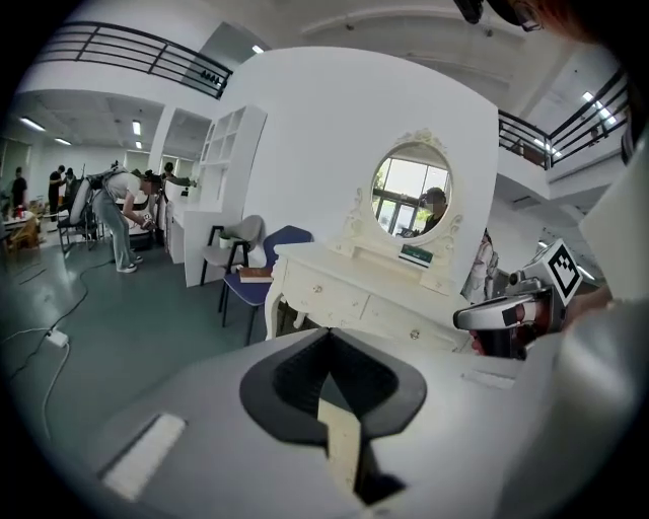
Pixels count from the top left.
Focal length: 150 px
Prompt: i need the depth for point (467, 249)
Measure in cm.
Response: 64.2

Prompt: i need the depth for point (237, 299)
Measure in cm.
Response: 129.0

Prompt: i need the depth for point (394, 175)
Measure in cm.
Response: 77.1

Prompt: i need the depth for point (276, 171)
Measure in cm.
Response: 117.9

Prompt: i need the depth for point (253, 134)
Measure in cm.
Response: 116.0

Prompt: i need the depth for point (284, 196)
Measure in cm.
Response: 116.3

